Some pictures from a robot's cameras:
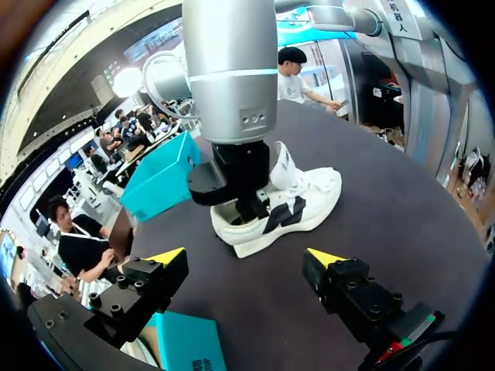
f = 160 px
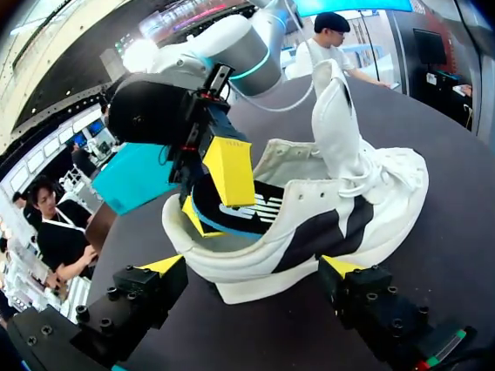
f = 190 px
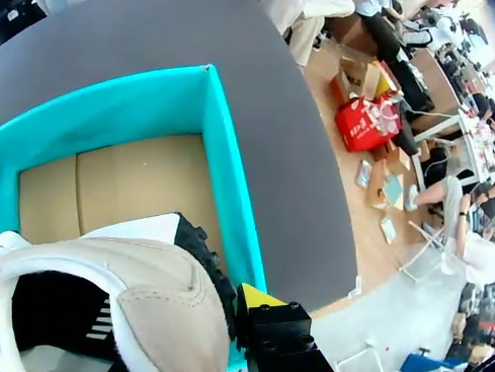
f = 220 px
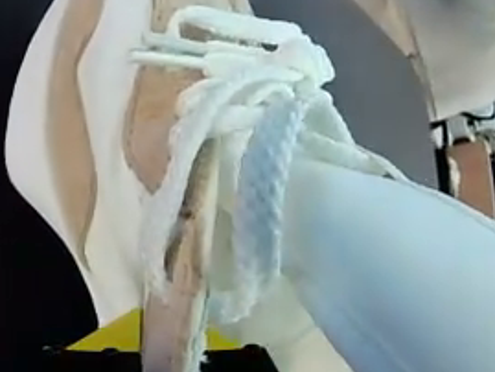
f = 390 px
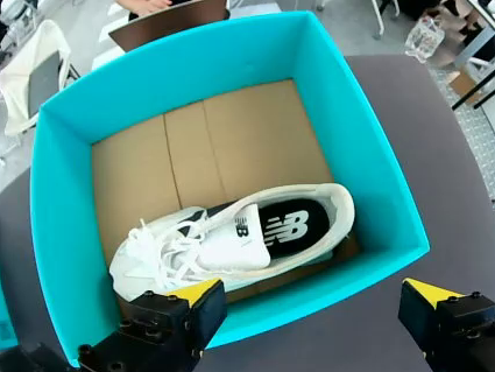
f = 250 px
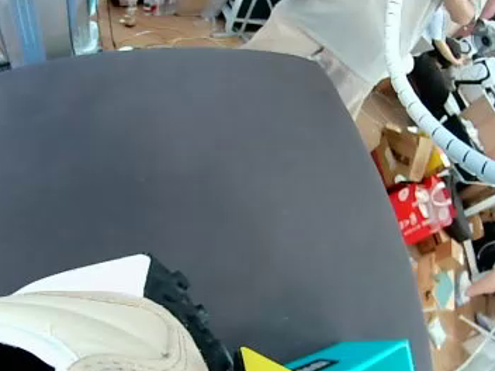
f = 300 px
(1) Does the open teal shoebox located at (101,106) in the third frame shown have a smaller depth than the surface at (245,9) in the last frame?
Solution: yes
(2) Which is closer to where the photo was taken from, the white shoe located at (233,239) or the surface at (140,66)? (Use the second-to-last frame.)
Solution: the white shoe located at (233,239)
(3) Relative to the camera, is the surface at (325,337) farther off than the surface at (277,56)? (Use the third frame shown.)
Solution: yes
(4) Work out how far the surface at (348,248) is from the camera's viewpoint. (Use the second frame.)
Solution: roughly 13 centimeters
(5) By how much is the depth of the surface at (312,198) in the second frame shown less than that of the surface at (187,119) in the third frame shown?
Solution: 17 centimeters
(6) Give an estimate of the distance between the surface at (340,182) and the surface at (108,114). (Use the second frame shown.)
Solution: roughly 20 centimeters
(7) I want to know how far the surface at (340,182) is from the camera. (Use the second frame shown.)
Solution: roughly 11 centimeters
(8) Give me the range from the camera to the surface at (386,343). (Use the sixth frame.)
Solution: roughly 32 centimeters
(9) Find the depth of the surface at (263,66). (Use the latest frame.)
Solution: roughly 66 centimeters
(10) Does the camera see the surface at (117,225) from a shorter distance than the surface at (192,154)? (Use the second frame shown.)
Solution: no
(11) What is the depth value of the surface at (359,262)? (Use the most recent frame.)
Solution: roughly 50 centimeters
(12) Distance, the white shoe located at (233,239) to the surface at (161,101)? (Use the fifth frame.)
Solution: roughly 24 centimeters
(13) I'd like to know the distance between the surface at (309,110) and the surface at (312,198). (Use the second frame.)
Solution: roughly 44 centimeters
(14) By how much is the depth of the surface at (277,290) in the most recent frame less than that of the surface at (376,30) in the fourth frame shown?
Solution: 20 centimeters
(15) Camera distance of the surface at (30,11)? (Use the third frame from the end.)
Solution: roughly 18 centimeters
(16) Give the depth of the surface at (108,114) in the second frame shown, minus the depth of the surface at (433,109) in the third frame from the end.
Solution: -78 centimeters
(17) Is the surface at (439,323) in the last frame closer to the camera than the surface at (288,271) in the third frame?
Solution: no
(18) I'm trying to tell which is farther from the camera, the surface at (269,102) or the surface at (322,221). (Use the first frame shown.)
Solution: the surface at (322,221)
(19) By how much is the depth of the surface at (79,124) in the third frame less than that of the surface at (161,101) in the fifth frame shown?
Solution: 13 centimeters
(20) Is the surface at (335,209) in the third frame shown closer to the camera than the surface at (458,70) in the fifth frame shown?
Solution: yes
